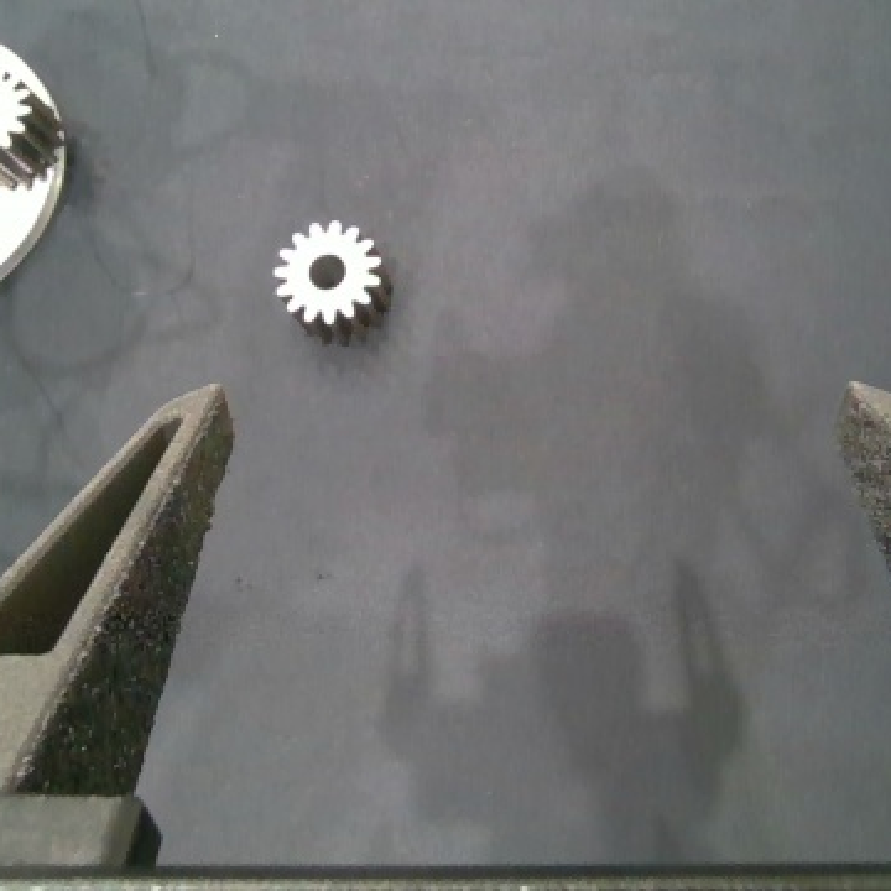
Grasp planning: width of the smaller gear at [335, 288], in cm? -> 4.5 centimetres
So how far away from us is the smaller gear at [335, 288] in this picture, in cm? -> 30.9 centimetres
